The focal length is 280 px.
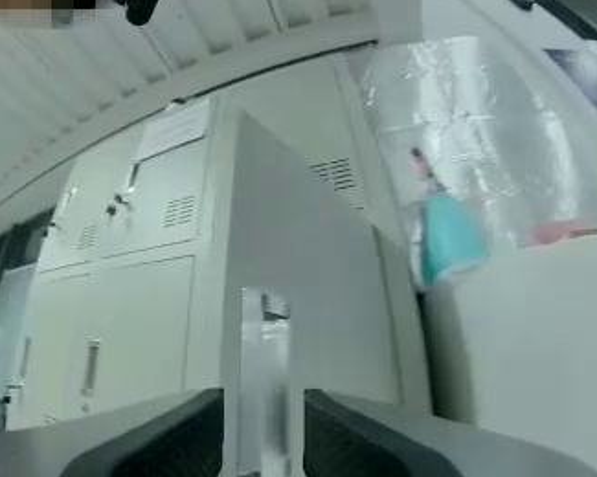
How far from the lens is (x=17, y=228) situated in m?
2.203

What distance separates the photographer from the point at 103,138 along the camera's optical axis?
1594 mm

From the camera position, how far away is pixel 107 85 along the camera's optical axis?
1482 millimetres

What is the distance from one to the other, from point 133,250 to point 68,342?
0.803 feet

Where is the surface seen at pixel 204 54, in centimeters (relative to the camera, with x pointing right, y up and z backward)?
(-53.5, 113.2, -146.3)

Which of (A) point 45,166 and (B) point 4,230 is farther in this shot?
(B) point 4,230

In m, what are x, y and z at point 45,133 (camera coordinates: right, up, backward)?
(-2.026, 0.910, -1.656)

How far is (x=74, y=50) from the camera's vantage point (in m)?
1.205

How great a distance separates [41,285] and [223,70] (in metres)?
1.401

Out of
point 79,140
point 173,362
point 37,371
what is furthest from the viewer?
point 79,140

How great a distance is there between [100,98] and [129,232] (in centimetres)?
175.8

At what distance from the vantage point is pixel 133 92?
1.586m

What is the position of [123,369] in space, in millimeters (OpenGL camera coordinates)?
(-285, -218, -377)

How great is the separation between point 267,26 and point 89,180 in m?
1.326

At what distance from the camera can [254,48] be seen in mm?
1404

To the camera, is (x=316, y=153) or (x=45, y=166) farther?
(x=45, y=166)

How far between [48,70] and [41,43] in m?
0.210

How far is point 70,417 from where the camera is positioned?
14.01 inches

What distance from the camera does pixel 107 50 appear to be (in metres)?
1.283

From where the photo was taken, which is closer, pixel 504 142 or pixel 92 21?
pixel 504 142

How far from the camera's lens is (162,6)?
115.3 centimetres

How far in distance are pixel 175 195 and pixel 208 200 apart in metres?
0.091

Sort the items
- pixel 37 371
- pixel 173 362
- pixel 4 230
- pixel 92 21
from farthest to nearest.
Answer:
pixel 4 230
pixel 92 21
pixel 37 371
pixel 173 362
